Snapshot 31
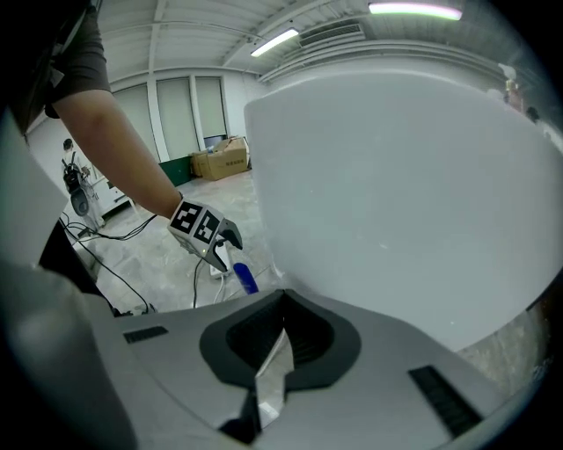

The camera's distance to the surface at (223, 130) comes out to 299.8 centimetres.
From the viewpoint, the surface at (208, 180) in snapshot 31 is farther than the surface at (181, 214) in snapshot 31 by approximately 194.7 centimetres.
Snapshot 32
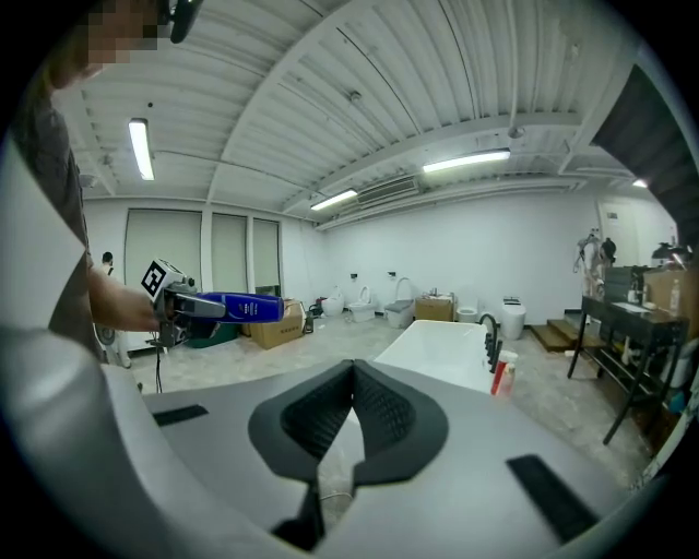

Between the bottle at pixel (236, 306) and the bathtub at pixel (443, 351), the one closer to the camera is the bottle.
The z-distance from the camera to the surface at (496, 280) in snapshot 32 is 246.3 centimetres.
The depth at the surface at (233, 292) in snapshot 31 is 47.4 centimetres.
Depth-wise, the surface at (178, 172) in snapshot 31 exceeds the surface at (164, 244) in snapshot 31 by 140.3 centimetres.
